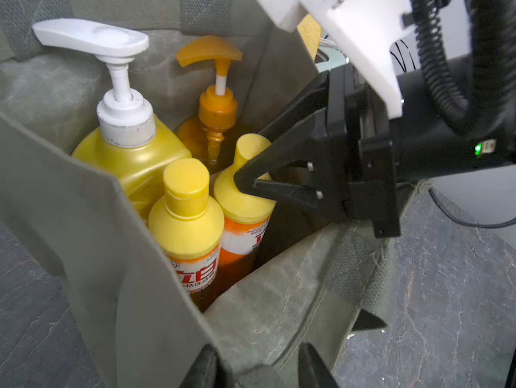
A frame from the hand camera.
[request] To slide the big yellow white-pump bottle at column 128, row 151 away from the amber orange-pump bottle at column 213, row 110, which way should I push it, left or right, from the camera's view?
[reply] left
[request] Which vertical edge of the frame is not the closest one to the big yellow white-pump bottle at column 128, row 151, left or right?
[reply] right
